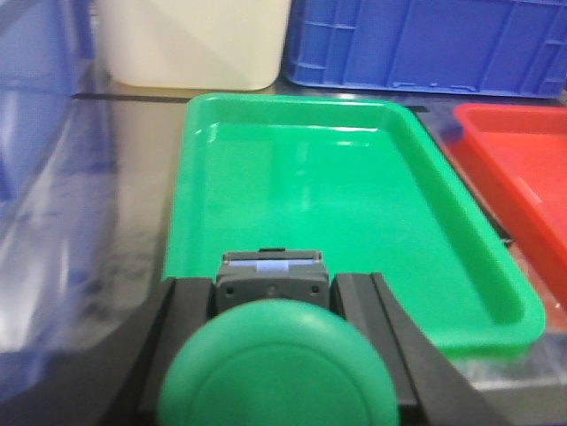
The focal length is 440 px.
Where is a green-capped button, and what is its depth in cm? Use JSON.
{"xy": [276, 368], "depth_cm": 7.2}
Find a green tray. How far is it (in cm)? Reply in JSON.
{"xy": [354, 213], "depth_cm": 41.0}
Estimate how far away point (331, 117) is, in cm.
52.6
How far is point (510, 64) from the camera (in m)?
0.622
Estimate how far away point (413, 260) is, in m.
0.368
